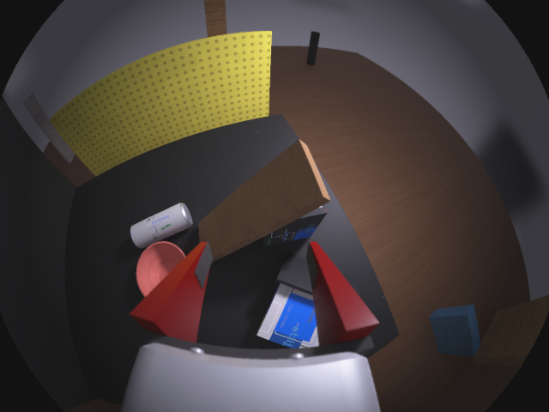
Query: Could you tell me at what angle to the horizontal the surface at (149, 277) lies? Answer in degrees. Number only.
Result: 46
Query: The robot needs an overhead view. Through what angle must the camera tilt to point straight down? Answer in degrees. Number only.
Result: 28
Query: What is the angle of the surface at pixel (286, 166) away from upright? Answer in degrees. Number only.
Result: 44
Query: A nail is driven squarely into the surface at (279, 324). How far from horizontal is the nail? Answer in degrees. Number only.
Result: 90
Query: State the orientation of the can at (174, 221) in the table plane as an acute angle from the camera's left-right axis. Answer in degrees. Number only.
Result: 27
